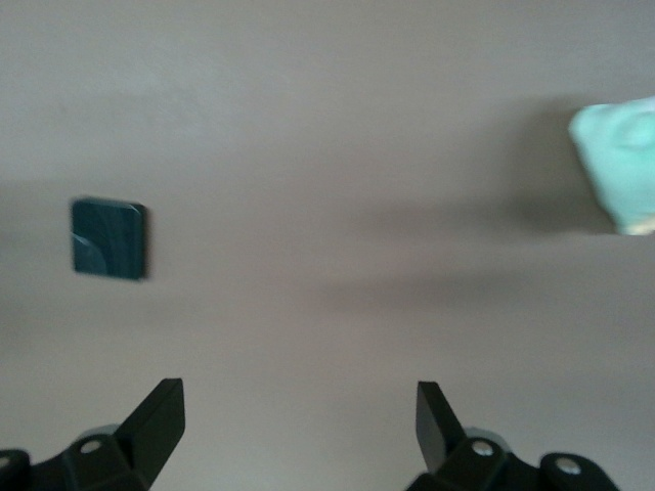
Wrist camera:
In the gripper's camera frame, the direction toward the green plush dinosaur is up.
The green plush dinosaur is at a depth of 33 cm.
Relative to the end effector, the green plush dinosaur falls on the right.
